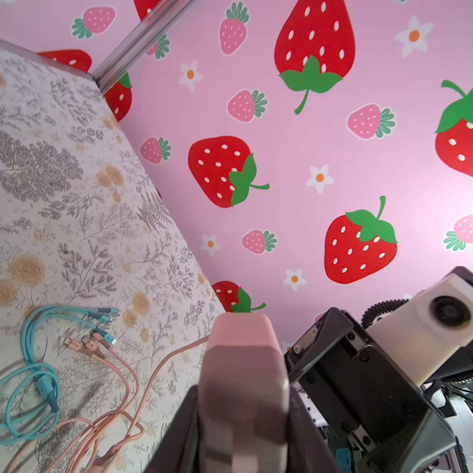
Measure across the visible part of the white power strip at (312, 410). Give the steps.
Physical size ~ 1.2 cm
Endpoints: (301, 392), (322, 426)
Size in the image = sqrt((322 - 301)**2 + (426 - 392)**2) = 40 px
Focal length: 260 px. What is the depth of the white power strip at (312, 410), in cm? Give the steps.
Distance = focal length * physical size / size in the image = 260 * 1.2 / 40 = 7.8 cm
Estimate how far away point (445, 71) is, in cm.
51.0
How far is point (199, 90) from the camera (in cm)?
62.9
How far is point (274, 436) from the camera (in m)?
0.07
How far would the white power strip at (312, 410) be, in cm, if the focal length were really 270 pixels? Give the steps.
Distance = focal length * physical size / size in the image = 270 * 1.2 / 40 = 8.1 cm
